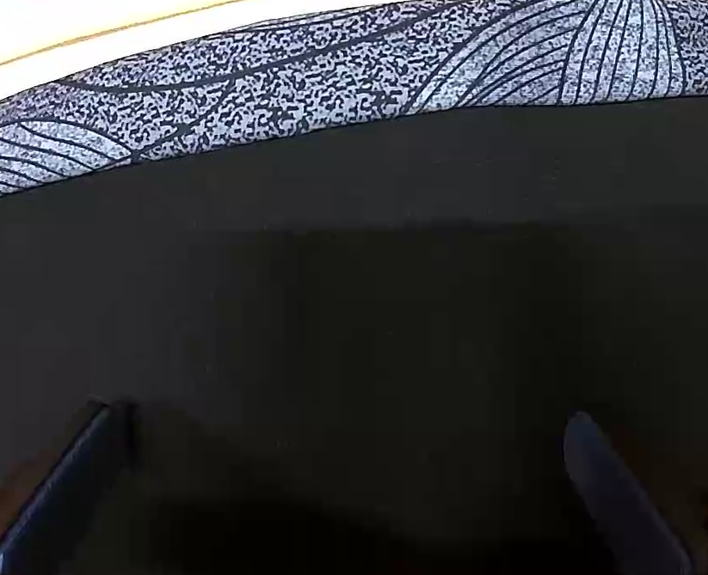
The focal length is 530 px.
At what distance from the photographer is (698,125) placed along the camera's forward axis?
0.378 feet

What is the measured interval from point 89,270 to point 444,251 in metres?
0.091

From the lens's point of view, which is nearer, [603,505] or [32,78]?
[603,505]

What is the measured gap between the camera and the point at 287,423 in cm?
13.3

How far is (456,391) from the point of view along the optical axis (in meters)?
0.132

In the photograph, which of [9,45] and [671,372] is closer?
[671,372]

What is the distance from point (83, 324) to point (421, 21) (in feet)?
0.381

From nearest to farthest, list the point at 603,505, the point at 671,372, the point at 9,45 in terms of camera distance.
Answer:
the point at 603,505 → the point at 671,372 → the point at 9,45

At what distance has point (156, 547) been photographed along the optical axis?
130 millimetres

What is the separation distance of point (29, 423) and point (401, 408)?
10.0 centimetres

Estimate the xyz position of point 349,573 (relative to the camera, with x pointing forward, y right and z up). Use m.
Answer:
(0.126, -0.001, -0.076)

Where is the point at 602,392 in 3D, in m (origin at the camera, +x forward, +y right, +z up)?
(0.126, 0.065, -0.028)

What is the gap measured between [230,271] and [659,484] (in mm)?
105

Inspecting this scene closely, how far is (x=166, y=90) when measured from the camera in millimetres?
127

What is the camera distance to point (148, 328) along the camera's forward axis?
4.86 inches

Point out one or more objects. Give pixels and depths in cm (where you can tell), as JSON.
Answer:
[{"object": "folded black pants", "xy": [335, 285]}, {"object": "grey leaf-patterned waistband", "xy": [378, 62], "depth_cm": 12.4}]

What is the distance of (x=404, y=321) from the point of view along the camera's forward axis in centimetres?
13.4

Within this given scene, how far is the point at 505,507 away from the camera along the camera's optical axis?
12.5 cm
